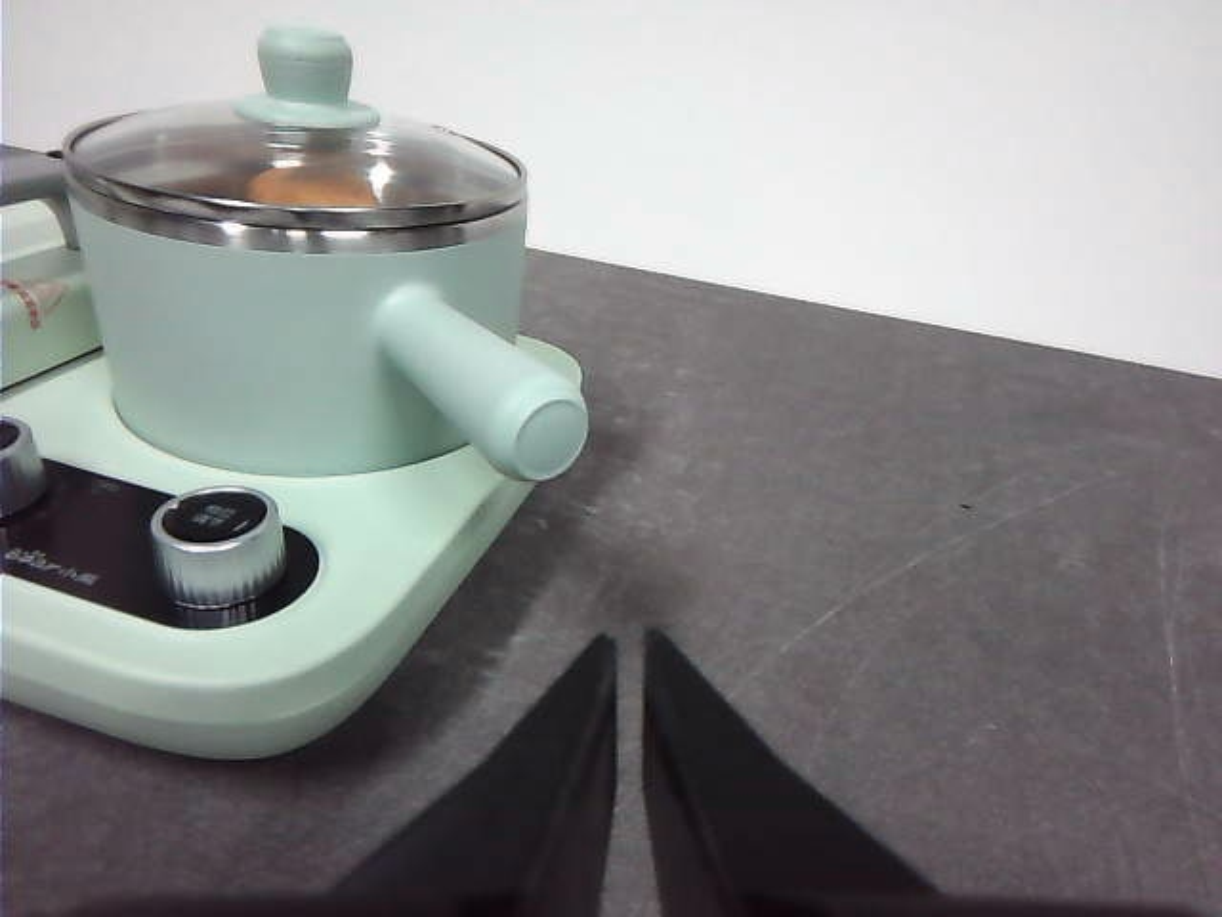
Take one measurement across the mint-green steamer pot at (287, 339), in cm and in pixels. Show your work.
True size: about 14.8 cm
Edges: (100, 322), (523, 229)
Apparent size = sqrt((523 - 100)^2 + (322 - 229)^2) = 433 px
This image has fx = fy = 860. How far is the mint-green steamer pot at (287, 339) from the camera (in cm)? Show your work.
Distance = focal length * true size / apparent size = 860 * 14.8 / 433 = 29.4 cm
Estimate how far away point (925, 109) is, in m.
0.638
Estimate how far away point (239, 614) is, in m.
0.235
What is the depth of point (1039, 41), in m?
0.602
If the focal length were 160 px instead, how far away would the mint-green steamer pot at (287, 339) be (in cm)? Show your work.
Distance = focal length * true size / apparent size = 160 * 14.8 / 433 = 5.5 cm
